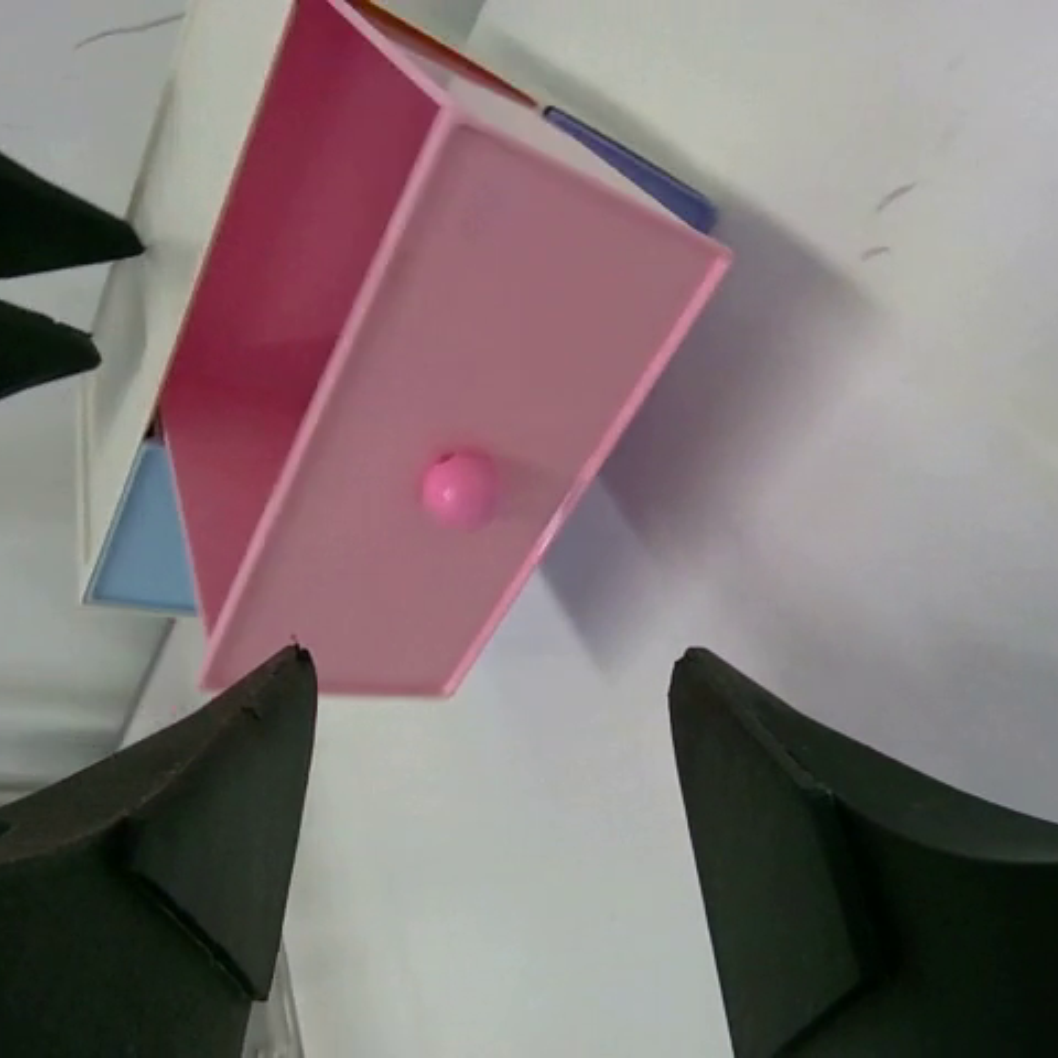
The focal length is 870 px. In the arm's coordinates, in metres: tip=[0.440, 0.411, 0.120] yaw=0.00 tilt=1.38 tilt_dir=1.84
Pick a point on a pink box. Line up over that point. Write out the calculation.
Pink box: pixel (441, 307)
Where the gripper would land: (915, 733)
Error right in the image ~ -0.005 m
Error up in the image ~ 0.073 m
Image right, in the arm's axes = (cos(yaw), sin(yaw)) = (cos(0.00), sin(0.00)) = (1.000, 0.000)
Image up, in the arm's axes = (-sin(yaw), cos(yaw)) = (0.000, 1.000)
Move = error right * image right + error up * image up = -0.005 * (1.000, 0.000) + 0.073 * (0.000, 1.000) = (-0.005, 0.073) m
New position = tip + move = (0.440, 0.411) + (-0.005, 0.073) = (0.435, 0.484) m
Length of the move = sqrt((-0.005)**2 + 0.073**2) = 0.073 m
Lined up already (within 0.02 m)? 0.073 >= 0.02, so no
